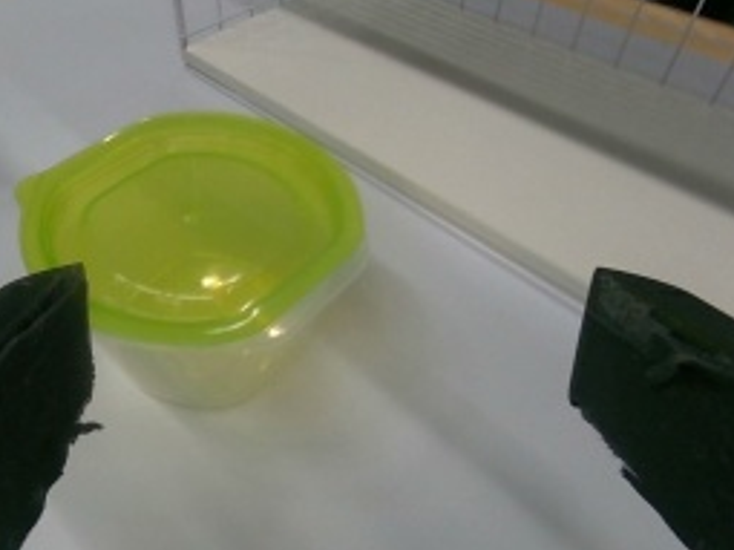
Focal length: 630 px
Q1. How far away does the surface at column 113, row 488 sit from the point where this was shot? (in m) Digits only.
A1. 0.190

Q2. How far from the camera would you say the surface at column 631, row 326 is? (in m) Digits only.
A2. 0.083

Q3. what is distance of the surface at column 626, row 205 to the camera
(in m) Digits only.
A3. 0.283

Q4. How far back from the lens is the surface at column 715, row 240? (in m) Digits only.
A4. 0.271

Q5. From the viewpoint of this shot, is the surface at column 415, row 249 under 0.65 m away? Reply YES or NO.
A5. YES

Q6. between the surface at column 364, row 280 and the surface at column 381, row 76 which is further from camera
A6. surface at column 381, row 76

